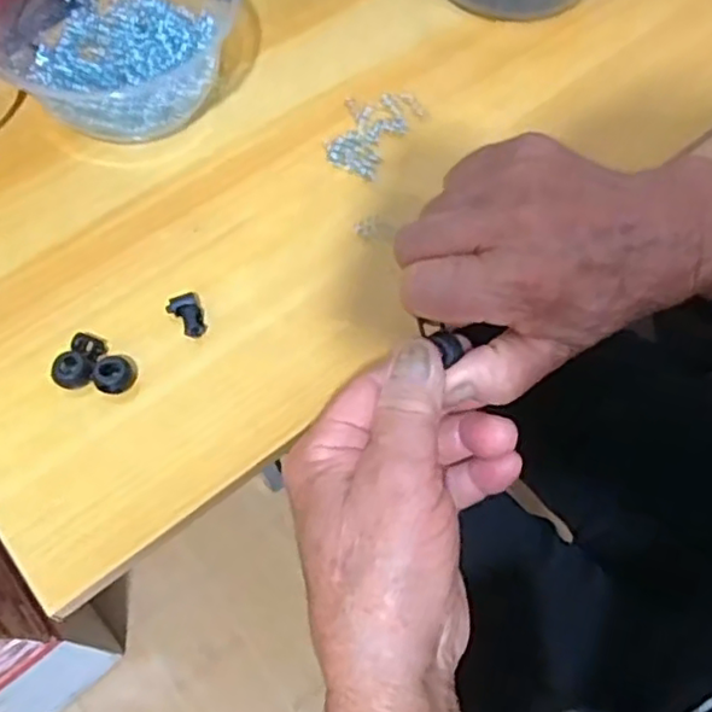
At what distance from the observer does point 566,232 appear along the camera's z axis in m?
0.257

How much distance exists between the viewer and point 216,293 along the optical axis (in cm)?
36.9

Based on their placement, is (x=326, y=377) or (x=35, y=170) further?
(x=35, y=170)

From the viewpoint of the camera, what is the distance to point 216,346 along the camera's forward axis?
0.358 metres

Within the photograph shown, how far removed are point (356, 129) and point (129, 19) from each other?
14.7cm

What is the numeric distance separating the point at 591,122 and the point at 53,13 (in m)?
0.323

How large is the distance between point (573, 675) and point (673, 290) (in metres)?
0.181

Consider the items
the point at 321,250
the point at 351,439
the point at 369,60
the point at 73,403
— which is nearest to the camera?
the point at 351,439

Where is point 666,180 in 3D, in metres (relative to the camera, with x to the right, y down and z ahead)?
(0.119, -0.067, 0.280)

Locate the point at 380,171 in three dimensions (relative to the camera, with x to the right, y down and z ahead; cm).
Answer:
(1.4, -10.1, 40.3)

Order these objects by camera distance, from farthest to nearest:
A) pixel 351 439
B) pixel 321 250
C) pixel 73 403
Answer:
pixel 321 250 → pixel 73 403 → pixel 351 439

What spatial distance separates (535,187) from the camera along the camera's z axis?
0.868ft

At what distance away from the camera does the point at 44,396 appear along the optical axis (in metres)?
0.342

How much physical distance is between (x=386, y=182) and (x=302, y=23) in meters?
0.132

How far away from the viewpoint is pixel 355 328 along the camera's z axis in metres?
0.366

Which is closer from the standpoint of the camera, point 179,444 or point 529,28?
point 179,444

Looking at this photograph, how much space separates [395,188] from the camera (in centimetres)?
40.2

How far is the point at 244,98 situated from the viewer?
16.73 inches

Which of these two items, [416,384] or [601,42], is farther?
[601,42]

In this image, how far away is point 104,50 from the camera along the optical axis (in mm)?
417

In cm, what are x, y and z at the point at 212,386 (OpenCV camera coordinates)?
(-6.8, 1.5, 34.9)

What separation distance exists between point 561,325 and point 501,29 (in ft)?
0.873

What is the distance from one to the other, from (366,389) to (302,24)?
0.281 m
